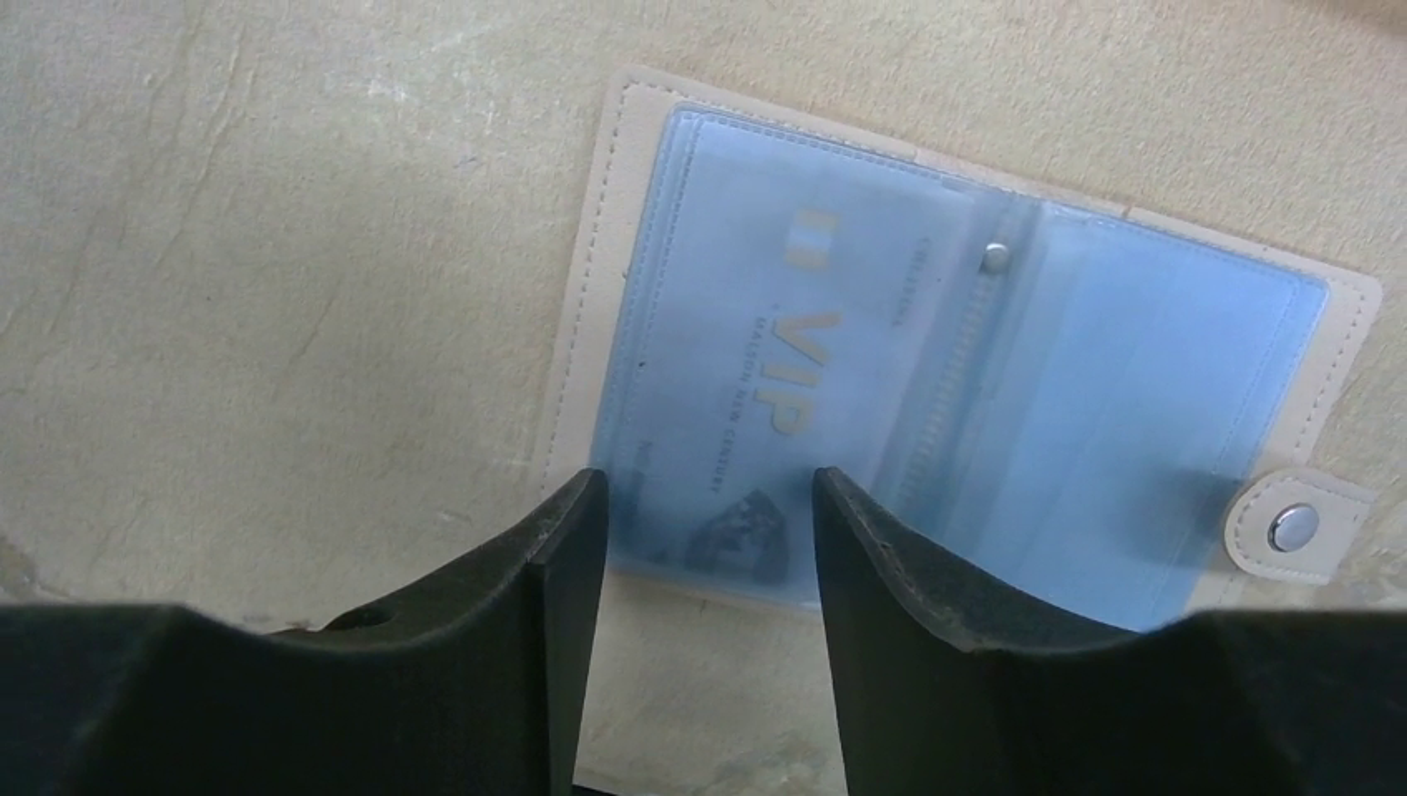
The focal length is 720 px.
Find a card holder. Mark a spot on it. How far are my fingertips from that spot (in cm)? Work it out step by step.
Where the fingertips would meet: pixel (709, 483), depth ~ 15.0 cm
Card holder: pixel (901, 322), depth ~ 14.8 cm
Forward = object depth - fingertip depth = 14.8 - 15.0 = -0.2 cm
Right of the fingertips ~ 3.9 cm
Down from the fingertips ~ -3.3 cm
Total distance = sqrt(forward**2 + right**2 + down**2) = sqrt((-0.2)**2 + 3.9**2 + (-3.3)**2) = 5.1 cm
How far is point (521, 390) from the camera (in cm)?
15.3
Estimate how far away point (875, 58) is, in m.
0.136
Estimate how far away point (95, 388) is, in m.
0.153
